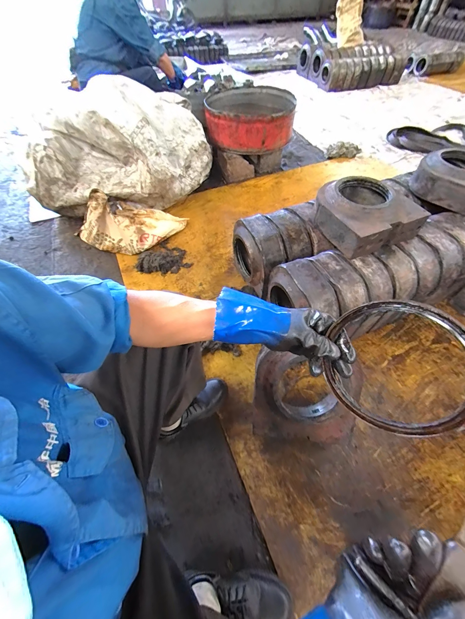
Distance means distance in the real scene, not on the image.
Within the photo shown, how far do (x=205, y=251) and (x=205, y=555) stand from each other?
3.772 ft

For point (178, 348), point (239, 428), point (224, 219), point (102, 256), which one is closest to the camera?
point (178, 348)

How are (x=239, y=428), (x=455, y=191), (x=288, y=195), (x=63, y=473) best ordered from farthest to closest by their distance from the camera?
(x=288, y=195), (x=455, y=191), (x=239, y=428), (x=63, y=473)

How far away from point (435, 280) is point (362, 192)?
40.7 cm

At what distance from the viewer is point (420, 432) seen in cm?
34.9

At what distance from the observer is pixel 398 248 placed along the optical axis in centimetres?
84.7

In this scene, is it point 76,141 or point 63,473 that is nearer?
point 63,473

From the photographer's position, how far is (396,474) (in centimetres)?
72.8

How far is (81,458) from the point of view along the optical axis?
291 mm

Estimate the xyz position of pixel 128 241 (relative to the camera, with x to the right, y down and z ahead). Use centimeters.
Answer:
(-49.8, -32.9, 119.9)

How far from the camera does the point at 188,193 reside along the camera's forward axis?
155.7 centimetres

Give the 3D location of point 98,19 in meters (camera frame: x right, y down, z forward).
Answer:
(-0.735, -1.589, 1.367)

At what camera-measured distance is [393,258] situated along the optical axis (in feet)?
2.704

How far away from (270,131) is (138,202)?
909 mm

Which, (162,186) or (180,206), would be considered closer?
(162,186)

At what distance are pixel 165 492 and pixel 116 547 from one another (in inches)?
19.34

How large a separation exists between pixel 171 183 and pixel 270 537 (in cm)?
151.9

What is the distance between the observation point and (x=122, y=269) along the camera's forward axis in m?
1.267

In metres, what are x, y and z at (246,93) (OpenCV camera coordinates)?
(0.101, -1.532, 1.770)

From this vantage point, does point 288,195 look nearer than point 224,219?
No

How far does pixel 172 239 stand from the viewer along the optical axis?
1354 millimetres

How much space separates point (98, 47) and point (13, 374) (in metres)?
2.054

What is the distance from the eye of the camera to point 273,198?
5.230ft
